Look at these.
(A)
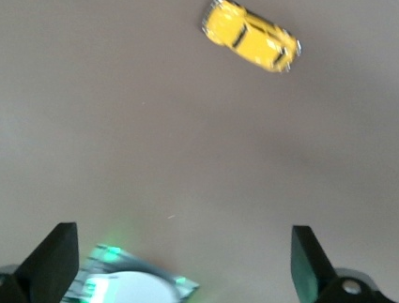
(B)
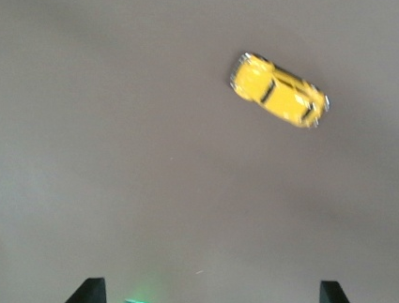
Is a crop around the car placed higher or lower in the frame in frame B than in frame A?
lower
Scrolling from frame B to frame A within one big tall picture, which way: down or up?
down
